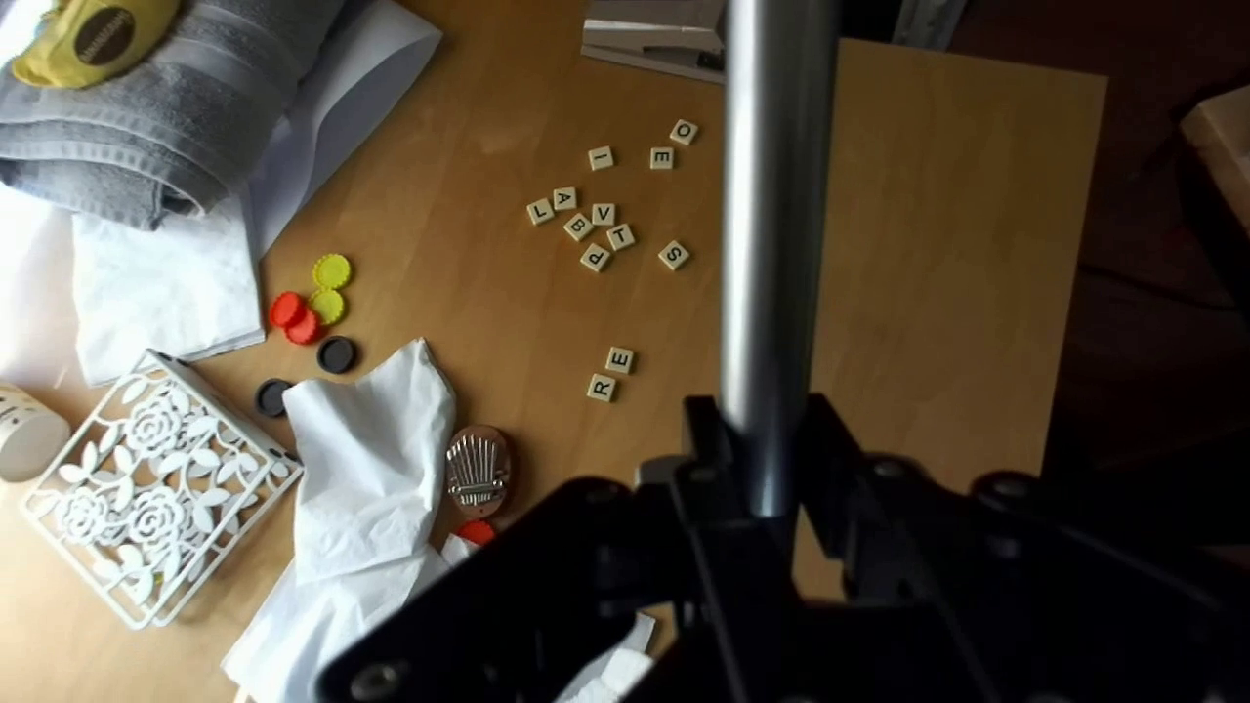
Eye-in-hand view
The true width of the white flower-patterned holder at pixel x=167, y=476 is 16.3 centimetres.
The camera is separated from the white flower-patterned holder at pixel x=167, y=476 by 54.6 centimetres.
